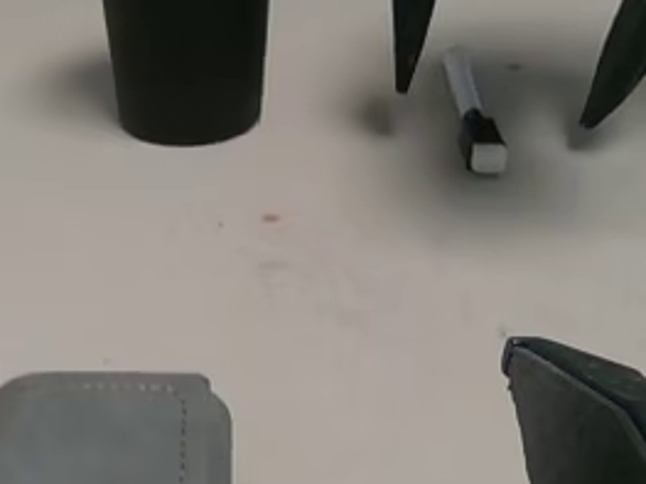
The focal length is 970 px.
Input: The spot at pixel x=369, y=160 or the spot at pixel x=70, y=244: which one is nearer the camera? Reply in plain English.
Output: The spot at pixel x=70, y=244 sits closer.
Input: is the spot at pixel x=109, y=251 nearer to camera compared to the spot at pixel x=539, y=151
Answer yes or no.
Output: Yes.
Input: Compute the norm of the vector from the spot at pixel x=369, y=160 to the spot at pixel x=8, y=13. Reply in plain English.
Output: Best guess: 253 millimeters.
